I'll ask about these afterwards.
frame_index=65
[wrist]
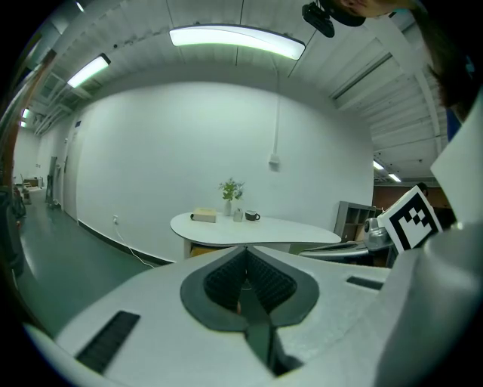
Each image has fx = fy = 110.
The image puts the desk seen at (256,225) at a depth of 78.8 cm.
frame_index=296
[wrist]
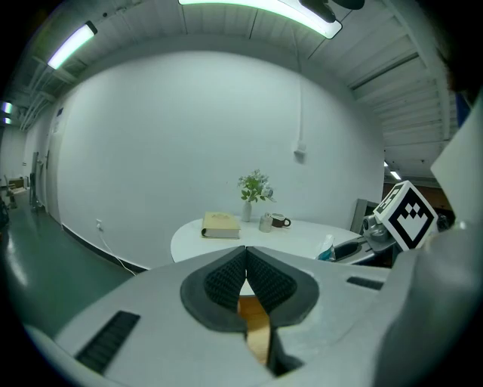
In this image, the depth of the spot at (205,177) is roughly 75.0 cm.
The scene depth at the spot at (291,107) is 79.7 cm.
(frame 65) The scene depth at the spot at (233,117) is 103.9 cm.
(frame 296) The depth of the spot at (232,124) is 73.9 cm.
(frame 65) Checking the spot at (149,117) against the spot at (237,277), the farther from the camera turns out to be the spot at (149,117).
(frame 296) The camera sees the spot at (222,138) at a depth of 74.0 cm.
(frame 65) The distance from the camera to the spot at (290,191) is 113.7 cm.
